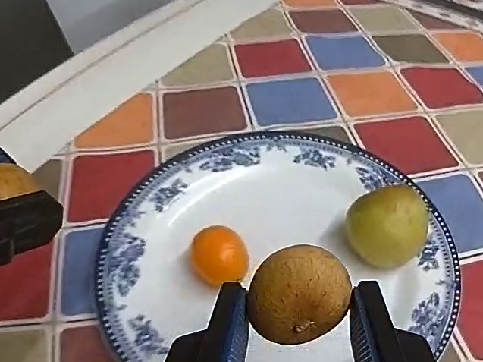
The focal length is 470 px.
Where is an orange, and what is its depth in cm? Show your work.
Location: (217, 252)
Edges: (191, 262), (246, 248)
Size in pixels = sqrt((246 - 191)^2 + (262 - 248)^2) = 57 px
Actual size ≈ 3.2 cm
Depth = focal length * actual size / size in pixels = 470 * 3.2 / 57 = 26.4 cm
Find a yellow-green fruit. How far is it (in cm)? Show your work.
Location: (387, 221)
Edges: (351, 245), (426, 207)
Size in pixels = sqrt((426 - 351)^2 + (245 - 207)^2) = 84 px
Actual size ≈ 4.8 cm
Depth = focal length * actual size / size in pixels = 470 * 4.8 / 84 = 26.9 cm
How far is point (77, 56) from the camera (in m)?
0.453
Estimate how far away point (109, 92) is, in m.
0.406
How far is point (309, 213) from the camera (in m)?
0.306
